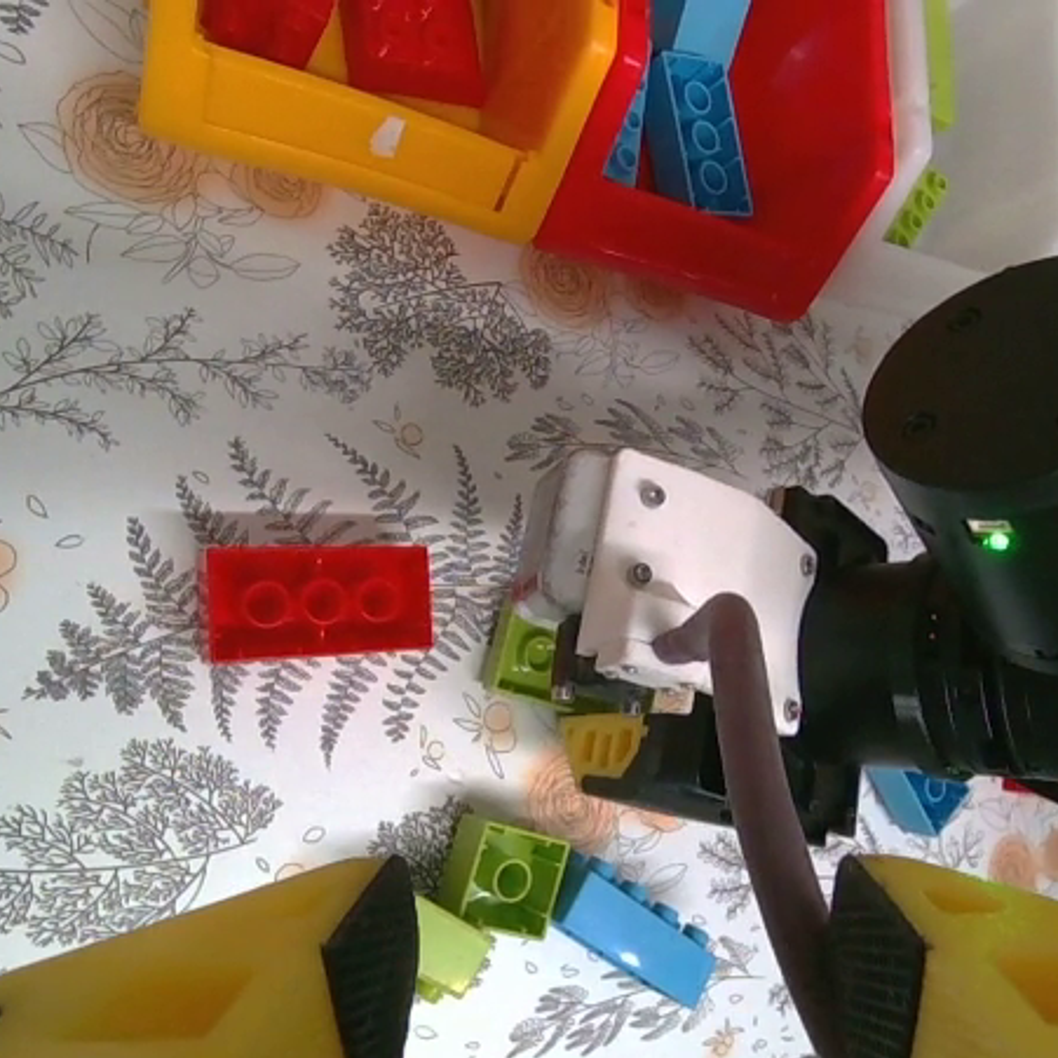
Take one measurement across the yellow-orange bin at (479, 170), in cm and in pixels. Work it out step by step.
Physical size: about 12.4 cm
Edge pixels: (141, 120), (585, 120)
Size in the image = 585 - 141 = 444 px
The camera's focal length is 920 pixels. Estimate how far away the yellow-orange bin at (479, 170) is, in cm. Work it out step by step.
Distance from the camera = focal length * physical size / size in the image = 920 * 12.4 / 444 = 25.7 cm
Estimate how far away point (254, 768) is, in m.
0.27
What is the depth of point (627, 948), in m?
0.30
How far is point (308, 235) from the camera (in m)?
0.29
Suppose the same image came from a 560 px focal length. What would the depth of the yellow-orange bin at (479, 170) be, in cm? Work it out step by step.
Distance from the camera = focal length * physical size / size in the image = 560 * 12.4 / 444 = 15.6 cm
